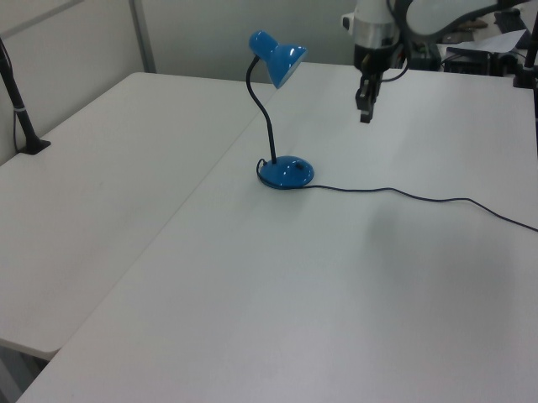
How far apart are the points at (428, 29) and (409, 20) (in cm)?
3.3
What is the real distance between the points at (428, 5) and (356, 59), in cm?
21.8
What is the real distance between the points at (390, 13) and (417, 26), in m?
0.111
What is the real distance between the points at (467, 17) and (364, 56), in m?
0.218
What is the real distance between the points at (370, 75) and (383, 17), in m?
0.119
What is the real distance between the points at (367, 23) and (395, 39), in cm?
6.6
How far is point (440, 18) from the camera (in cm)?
80.6
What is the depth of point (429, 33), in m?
0.826
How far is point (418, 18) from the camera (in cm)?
81.2
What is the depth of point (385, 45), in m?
0.952
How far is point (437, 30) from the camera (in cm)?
82.2
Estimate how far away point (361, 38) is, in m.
0.956
